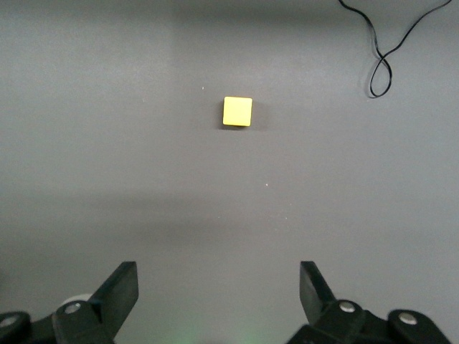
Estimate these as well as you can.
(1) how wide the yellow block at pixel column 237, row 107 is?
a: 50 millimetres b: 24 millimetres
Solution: a
